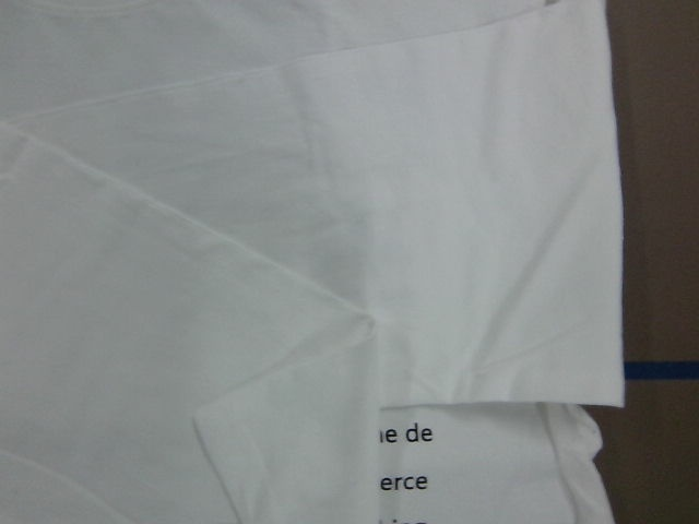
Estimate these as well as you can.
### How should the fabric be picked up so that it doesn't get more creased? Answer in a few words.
Pinch an edge and lift gently.

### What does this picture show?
It shows a close-up of white fabric garments with short sleeves, lying on a brown surface with a blue stripe, with some printed black text partly visible below.

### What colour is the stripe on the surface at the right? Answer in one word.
Blue

### camera to the spot at [295, 183] distance pls
About 258 mm.

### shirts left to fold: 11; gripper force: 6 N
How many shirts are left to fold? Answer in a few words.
11 shirts

